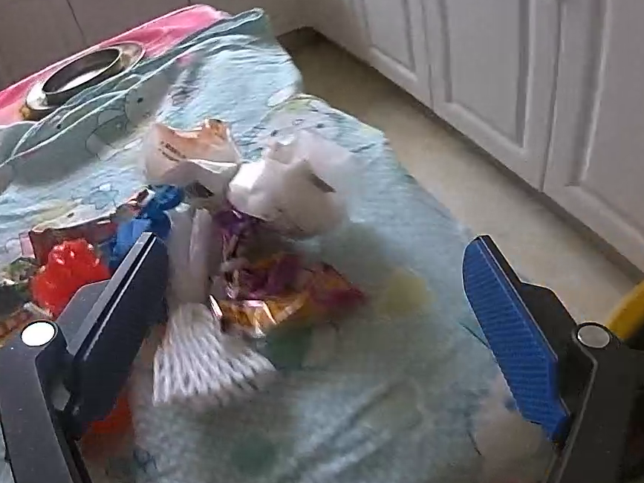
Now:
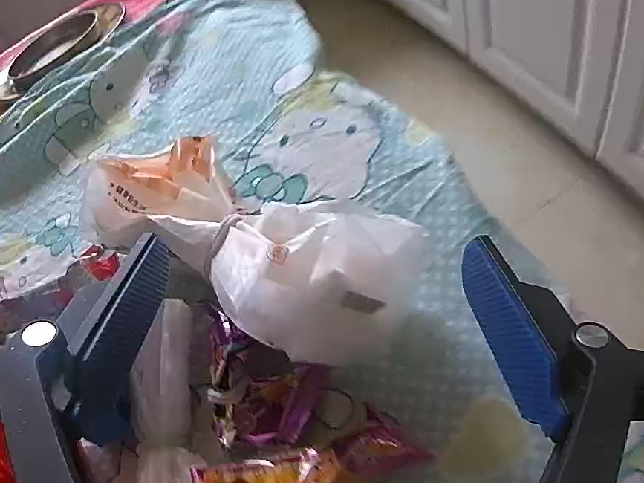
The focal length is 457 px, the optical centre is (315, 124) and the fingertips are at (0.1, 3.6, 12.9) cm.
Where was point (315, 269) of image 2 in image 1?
[294, 157]
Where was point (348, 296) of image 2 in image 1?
[313, 177]
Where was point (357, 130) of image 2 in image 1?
[324, 126]
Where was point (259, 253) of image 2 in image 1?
[263, 159]
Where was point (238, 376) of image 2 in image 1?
[243, 252]
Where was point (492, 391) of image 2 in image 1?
[410, 267]
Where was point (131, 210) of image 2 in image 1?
[174, 159]
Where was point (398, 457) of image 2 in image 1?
[344, 292]
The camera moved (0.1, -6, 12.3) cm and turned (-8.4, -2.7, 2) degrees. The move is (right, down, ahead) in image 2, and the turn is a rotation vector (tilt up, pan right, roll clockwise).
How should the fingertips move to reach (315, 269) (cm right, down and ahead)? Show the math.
Match in image 1: (294, 157)
Lens distortion: small
With the camera's turn undone = (294, 157) rotated by (8.4, 2.7, -2) degrees = (316, 90)
Parallax in y = 90 − 269 = -179 px
Pixels from centre = 90 − 124 = -34 px
Depth = (focal length × move down − pixels from centre × move ahead) ÷ parallax = (457 × (-6) − (-34) × 12.3) ÷ (-179) = (-2742 − (-418.2)) ÷ (-179) = -2323.8 ÷ (-179) = 13.0 cm
Right of the camera = (x − centre x) × depth ÷ focal length = (315 − 315) × 13.0 ÷ 457 = 0.0 cm
Down from the camera = (y − centre y) × depth ÷ focal length = (269 − 124) × 13.0 ÷ 457 = 4.1 cm
Offset = (right, down, depth) − fingertips = (0.0, 4.1, 13.0) − (0.1, 3.6, 12.9) = (-0.1, 0.5, 0.1) cm
Is that point where the fingertips would close? yes
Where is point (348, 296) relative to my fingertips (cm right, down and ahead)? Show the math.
Match in image 1: (313, 177)
Lens distortion: small
With the camera's turn undone = (313, 177) rotated by (8.4, 2.7, -2) degrees = (335, 109)
Parallax in y = 109 − 296 = -187 px
Pixels from centre = 109 − 124 = -15 px
Depth = (focal length × move down − pixels from centre × move ahead) ÷ parallax = (457 × (-6) − (-15) × 12.3) ÷ (-187) = (-2742 − (-184.5)) ÷ (-187) = -2557.5 ÷ (-187) = 13.7 cm
Right of the camera ≈ 1.0 cm
Down from the camera ≈ 5.4 cm
Offset = (right, down, depth) − fingertips = (1.0, 5.4, 13.7) − (0.1, 3.6, 12.9) = (0.9, 1.8, 0.8) cm
Is that point where the fingertips would close? no
